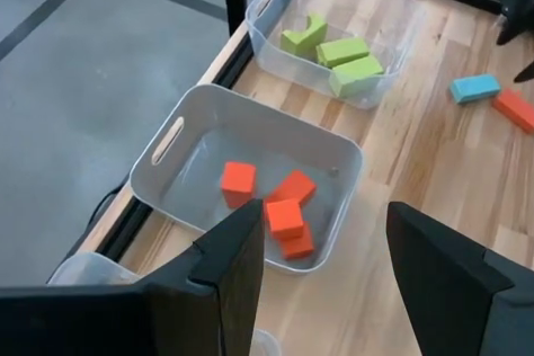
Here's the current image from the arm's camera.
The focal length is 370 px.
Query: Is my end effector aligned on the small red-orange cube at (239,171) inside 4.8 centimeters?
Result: No
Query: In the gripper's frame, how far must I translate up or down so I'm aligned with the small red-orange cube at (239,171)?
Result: 8.0 centimeters down
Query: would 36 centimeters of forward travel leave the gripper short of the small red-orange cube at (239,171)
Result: No
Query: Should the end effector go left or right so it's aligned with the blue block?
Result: right
